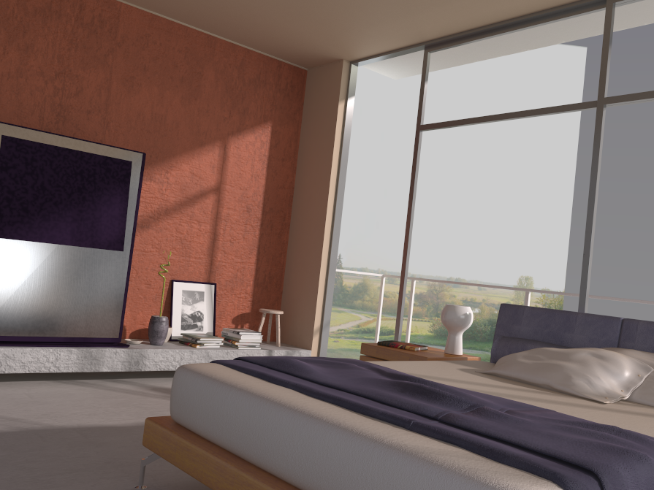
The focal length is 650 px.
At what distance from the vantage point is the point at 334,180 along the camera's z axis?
641 cm

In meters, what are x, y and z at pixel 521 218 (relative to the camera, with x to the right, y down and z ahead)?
(7.06, -0.96, 23.38)

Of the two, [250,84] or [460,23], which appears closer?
[460,23]

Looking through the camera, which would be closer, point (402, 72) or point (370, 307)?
point (402, 72)

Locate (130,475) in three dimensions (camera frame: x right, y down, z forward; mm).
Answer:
(-908, 1068, 3018)

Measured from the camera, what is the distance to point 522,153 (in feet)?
77.0

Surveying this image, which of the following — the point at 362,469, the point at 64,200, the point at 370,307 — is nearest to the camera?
the point at 362,469

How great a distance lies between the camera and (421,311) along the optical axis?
23210 mm

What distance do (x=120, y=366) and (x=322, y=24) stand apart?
10.8 feet

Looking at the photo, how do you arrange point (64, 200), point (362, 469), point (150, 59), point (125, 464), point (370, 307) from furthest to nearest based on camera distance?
point (370, 307) → point (150, 59) → point (64, 200) → point (125, 464) → point (362, 469)

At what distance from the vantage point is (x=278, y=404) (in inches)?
89.4

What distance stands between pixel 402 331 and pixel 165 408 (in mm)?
19249

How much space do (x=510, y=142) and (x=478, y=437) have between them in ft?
75.0

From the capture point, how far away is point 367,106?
2352 centimetres

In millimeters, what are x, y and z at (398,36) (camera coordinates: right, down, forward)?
(629, -1826, 5672)

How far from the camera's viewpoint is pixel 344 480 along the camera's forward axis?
6.34 ft

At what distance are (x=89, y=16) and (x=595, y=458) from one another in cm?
517

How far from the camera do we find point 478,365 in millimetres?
3938

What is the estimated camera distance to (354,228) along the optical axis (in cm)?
2333

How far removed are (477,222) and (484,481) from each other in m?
22.4

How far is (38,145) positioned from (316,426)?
12.1 feet

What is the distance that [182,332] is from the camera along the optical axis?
595 centimetres

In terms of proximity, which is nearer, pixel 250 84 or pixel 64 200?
pixel 64 200
